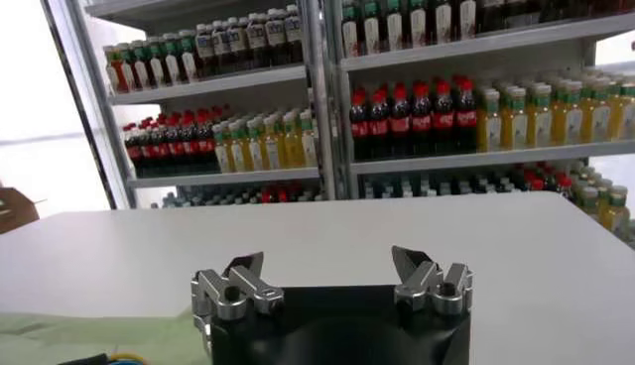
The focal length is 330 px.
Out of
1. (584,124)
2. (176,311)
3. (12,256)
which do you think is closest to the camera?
(176,311)

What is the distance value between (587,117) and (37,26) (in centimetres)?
289.2

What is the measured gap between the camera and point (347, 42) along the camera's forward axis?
1.09 m

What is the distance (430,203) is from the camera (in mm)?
602

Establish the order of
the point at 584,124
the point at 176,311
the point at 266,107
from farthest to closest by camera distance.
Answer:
the point at 266,107 → the point at 584,124 → the point at 176,311

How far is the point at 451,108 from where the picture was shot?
107.3cm

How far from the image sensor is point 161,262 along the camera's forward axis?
530mm

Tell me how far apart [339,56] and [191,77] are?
0.58 meters

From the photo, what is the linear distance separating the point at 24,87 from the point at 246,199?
1.99 metres

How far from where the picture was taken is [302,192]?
1.41 metres

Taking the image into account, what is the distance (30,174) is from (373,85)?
104.05 inches

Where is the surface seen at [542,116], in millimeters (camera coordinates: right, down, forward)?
(681, -216, 1006)

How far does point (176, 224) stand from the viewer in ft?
2.21

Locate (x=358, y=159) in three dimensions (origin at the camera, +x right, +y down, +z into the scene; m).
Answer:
(0.135, -0.098, 1.184)

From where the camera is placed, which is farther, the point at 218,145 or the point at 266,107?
the point at 266,107

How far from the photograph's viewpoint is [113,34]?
1914 mm

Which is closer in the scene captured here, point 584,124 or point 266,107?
point 584,124

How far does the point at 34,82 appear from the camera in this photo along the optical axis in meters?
2.18

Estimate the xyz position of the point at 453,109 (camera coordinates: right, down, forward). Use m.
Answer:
(0.436, -0.253, 1.077)

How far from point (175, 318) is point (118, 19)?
4.926ft

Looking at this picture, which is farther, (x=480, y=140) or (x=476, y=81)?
(x=476, y=81)

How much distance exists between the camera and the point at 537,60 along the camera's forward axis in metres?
1.26

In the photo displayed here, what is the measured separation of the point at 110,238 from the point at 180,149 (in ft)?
2.43
